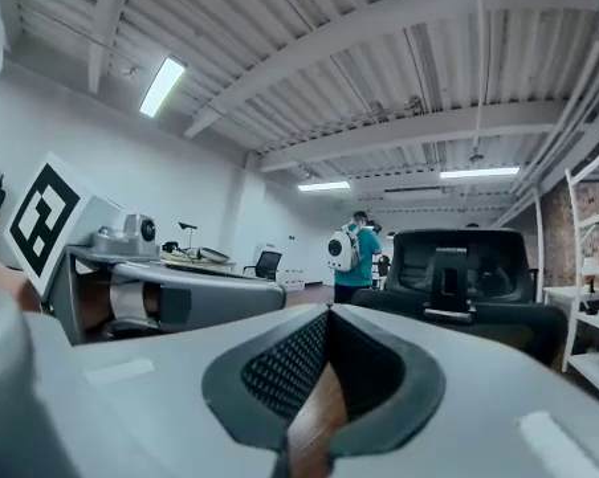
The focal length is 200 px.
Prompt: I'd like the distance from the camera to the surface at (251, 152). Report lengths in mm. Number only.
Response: 4018

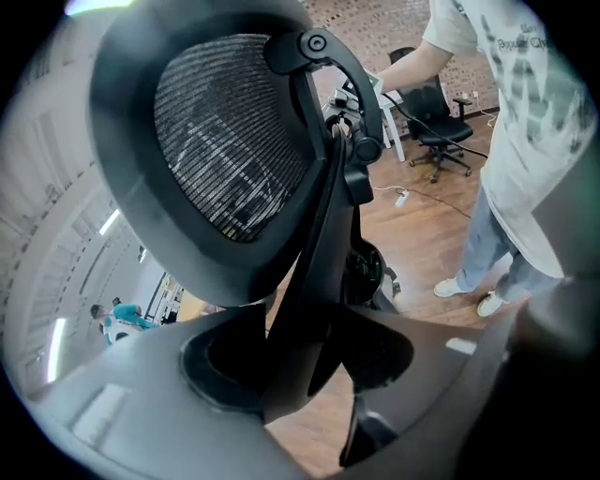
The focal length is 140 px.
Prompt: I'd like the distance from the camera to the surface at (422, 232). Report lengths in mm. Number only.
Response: 914

